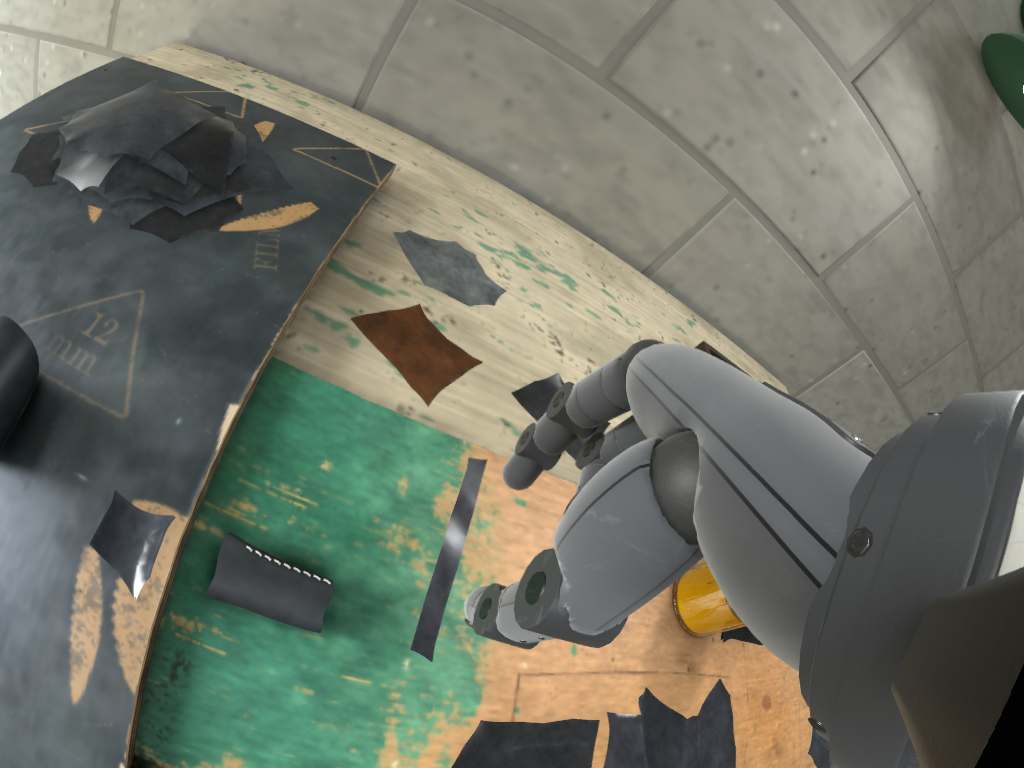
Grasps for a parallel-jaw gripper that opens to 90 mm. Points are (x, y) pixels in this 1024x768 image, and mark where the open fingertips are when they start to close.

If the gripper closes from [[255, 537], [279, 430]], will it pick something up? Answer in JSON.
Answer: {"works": false, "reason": "misses"}

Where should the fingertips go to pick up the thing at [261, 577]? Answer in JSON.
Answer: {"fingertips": [[259, 642], [283, 538]]}

